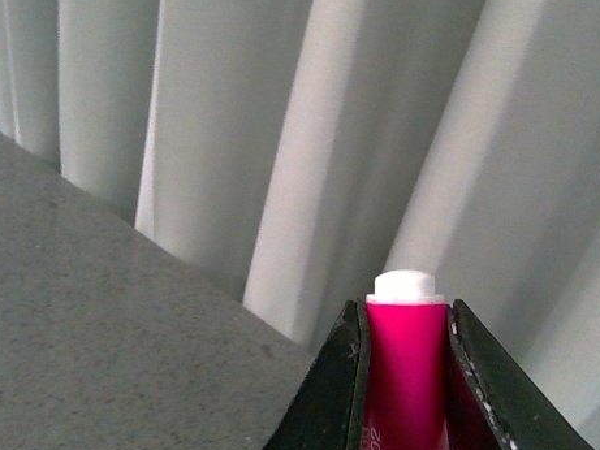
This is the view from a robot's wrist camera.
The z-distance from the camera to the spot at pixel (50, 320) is 43.5 cm.
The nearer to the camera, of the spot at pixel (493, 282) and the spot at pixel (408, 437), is the spot at pixel (408, 437).
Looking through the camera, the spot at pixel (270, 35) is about 40.9 cm away.
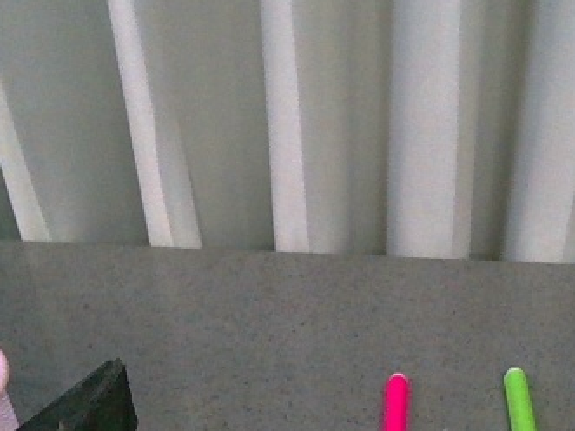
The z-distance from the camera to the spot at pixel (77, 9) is 61.6 cm.
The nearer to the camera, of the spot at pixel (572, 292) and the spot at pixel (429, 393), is the spot at pixel (429, 393).
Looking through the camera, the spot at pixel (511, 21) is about 56.0 cm away.
